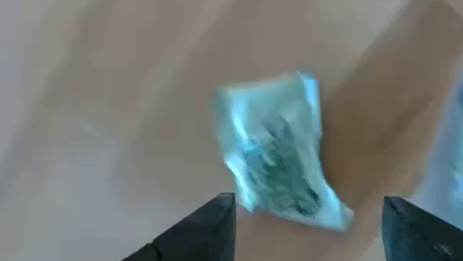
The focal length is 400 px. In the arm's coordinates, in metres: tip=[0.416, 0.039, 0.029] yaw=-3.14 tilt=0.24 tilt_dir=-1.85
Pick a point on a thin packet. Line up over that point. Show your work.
Thin packet: at (269, 124)
Going straight down, the gripper lands at: (305, 198)
Gap right in the image ~ -0.012 m
Gap up in the image ~ 0.024 m
Image right, in the arm's axes = (cos(yaw), sin(yaw)) = (cos(-3.14), sin(-3.14)) = (-1.000, -0.002)
Image up, in the arm's axes = (-sin(yaw), cos(yaw)) = (0.002, -1.000)
Move = gap right * image right + gap up * image up = -0.012 * (-1.000, -0.002) + 0.024 * (0.002, -1.000) = (0.012, -0.024) m
New position = tip + move = (0.416, 0.039) + (0.012, -0.024) = (0.428, 0.015) m
Length of the move = sqrt(0.012**2 + (-0.024)**2) = 0.027 m
Lined up to begin with (within 0.02 m)? 0.027 >= 0.02, so no
